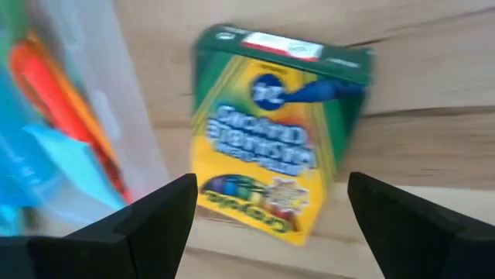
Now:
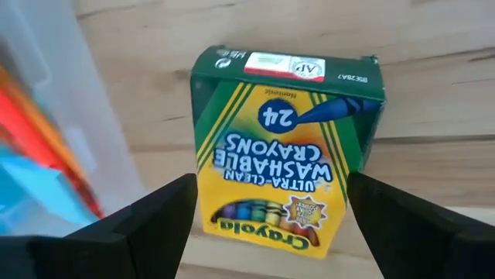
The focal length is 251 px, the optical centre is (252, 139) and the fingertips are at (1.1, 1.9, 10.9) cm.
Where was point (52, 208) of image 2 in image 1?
[80, 185]
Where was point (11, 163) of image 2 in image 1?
[45, 137]
